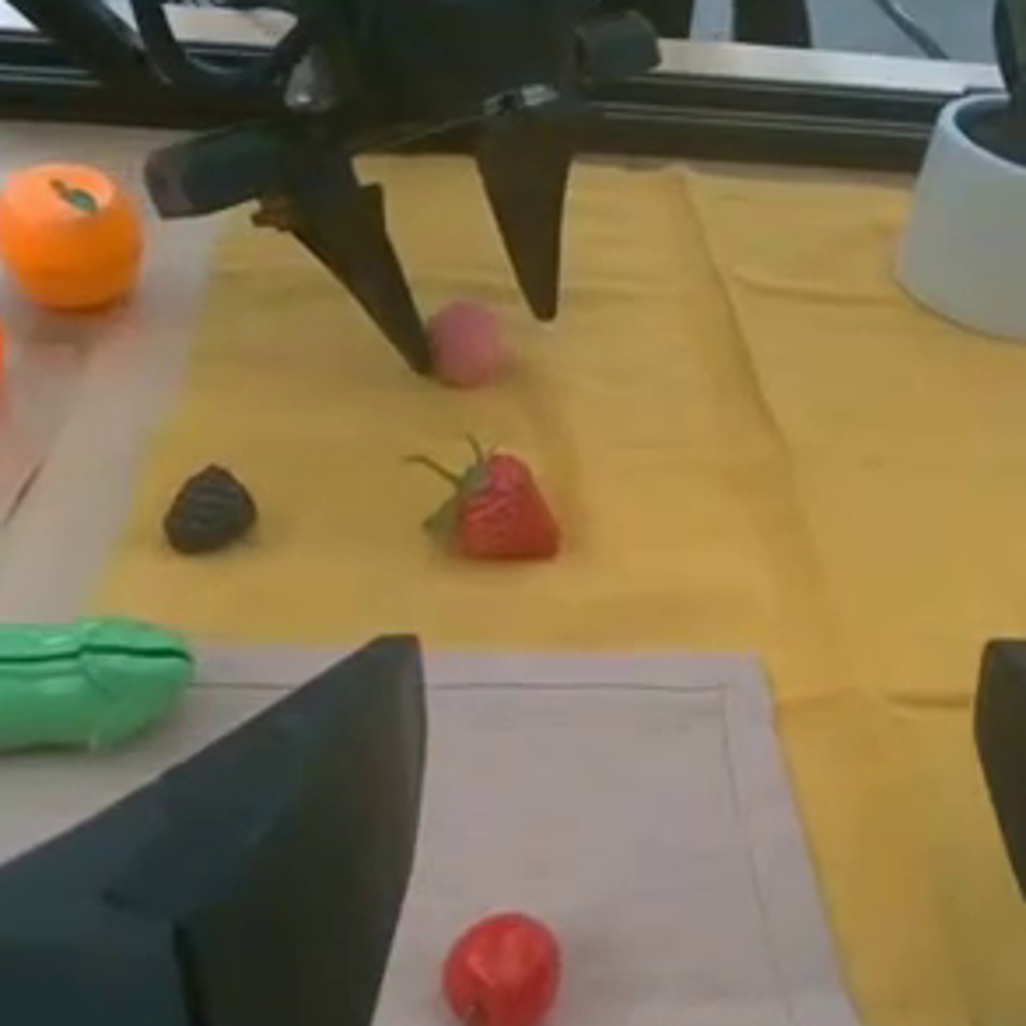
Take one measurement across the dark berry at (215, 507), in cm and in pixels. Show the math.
True size ≈ 2.7 cm
Endpoints: (165, 538), (244, 491)
Size in the image = √((244 − 165)² + (538 − 491)²) = 92 px
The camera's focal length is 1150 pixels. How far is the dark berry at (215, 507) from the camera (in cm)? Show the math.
Distance from the camera = focal length × true size / size in the image = 1150 × 2.7 / 92 = 33.8 cm
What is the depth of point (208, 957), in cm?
6.5
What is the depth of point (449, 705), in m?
0.311
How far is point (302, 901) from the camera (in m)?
0.079
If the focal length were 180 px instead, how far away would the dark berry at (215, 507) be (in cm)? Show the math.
Distance from the camera = focal length × true size / size in the image = 180 × 2.7 / 92 = 5.3 cm
